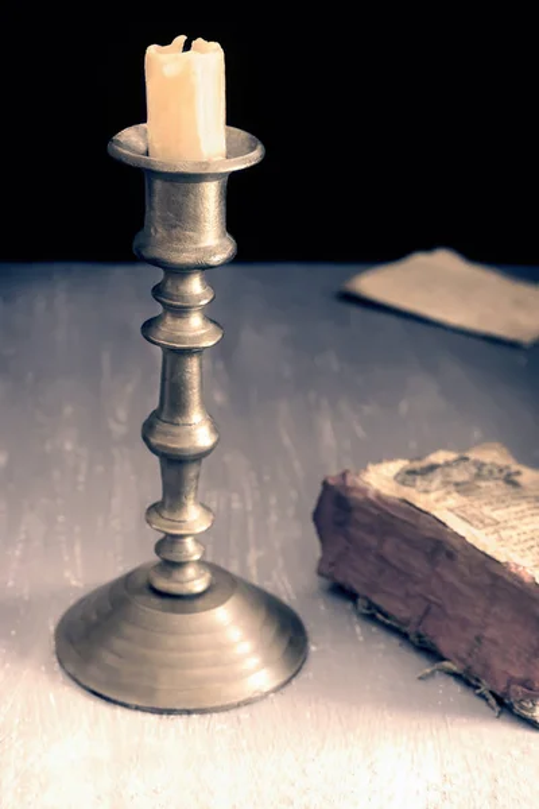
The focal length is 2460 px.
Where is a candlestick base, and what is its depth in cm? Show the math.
Position in the image: (179, 643)
Opposite edges: (55, 641), (306, 646)
Apparent size = √((306 − 55)² + (646 − 641)²) = 251 px
Real size ≈ 9.8 cm
Distance from the camera = focal length × real size / apparent size = 2460 × 9.8 / 251 = 96.0 cm
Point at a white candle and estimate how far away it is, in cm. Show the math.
Position in the image: (186, 101)
Opposite edges: (183, 37), (187, 159)
Apparent size = √((187 − 183)² + (159 − 37)²) = 122 px
Real size ≈ 4.3 cm
Distance from the camera = focal length × real size / apparent size = 2460 × 4.3 / 122 = 86.7 cm
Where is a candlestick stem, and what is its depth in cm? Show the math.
Position in the image: (181, 432)
Opposite edges: (178, 593), (183, 273)
Apparent size = √((183 − 178)² + (593 − 273)²) = 320 px
Real size ≈ 12.2 cm
Distance from the camera = focal length × real size / apparent size = 2460 × 12.2 / 320 = 93.8 cm
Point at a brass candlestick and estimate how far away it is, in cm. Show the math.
Position in the image: (181, 593)
Opposite edges: (181, 711), (185, 165)
Apparent size = √((185 − 181)² + (711 − 165)²) = 546 px
Real size ≈ 21.1 cm
Distance from the camera = focal length × real size / apparent size = 2460 × 21.1 / 546 = 95.1 cm
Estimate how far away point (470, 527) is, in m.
0.974
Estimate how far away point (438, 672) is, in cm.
98.1
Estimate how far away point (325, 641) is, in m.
1.000
